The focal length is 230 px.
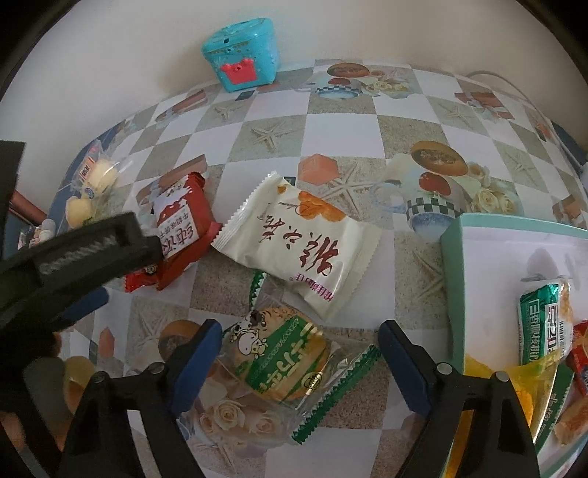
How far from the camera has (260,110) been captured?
0.658 feet

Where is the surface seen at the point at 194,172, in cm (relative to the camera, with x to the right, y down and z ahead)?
(-8.1, -6.8, 15.5)

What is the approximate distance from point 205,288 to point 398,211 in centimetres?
14.0

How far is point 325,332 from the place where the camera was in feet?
0.40

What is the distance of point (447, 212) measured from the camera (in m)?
0.13

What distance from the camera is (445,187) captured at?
0.14 metres

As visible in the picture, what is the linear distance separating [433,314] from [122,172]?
0.37m

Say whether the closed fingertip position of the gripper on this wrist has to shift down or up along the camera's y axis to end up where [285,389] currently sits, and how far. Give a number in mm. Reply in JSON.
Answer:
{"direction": "down", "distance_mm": 24}

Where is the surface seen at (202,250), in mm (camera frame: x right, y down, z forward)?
(-61, -5, 134)

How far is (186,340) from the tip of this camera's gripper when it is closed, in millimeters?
80

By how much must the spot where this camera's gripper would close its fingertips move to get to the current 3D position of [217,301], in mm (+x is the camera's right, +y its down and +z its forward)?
(-54, -9, 10)

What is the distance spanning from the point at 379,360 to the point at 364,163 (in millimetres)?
135

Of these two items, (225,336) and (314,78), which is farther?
(314,78)

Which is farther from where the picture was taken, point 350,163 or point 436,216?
point 350,163

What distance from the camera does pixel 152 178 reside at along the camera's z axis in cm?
19.7

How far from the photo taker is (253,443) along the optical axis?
10.5 cm

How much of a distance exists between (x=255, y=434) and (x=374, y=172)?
19.4 centimetres

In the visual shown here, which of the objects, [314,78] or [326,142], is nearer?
[326,142]

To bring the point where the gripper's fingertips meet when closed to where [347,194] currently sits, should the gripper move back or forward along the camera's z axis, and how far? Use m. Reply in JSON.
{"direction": "forward", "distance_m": 0.019}

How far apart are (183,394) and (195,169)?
0.19m

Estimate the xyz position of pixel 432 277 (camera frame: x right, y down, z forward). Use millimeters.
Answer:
(82, 11, 121)

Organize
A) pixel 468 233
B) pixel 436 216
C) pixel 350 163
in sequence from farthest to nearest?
pixel 350 163, pixel 436 216, pixel 468 233

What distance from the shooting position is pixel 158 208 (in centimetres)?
14.4

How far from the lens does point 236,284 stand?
141 mm

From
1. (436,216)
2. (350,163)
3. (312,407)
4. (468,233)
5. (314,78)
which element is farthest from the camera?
(314,78)

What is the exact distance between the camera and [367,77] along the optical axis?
19.8 centimetres

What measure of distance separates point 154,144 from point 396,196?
288mm
